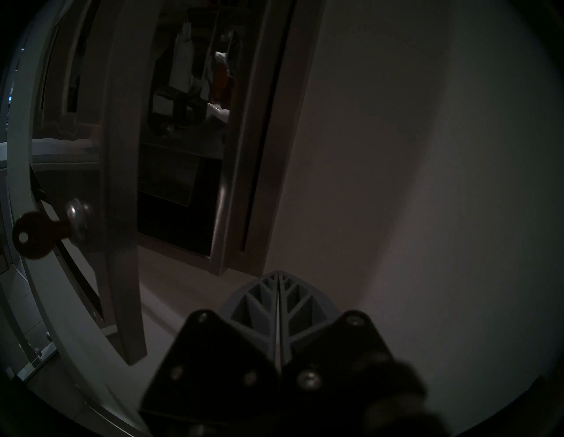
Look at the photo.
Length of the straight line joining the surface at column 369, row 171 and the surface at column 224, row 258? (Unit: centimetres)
14.3 cm.
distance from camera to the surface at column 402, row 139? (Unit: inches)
6.6 in.
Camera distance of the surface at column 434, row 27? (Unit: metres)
0.133 m.
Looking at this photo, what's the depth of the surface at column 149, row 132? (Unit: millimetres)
164 mm.
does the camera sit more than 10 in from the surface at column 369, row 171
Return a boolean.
False
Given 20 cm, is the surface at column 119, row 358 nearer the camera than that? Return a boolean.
False
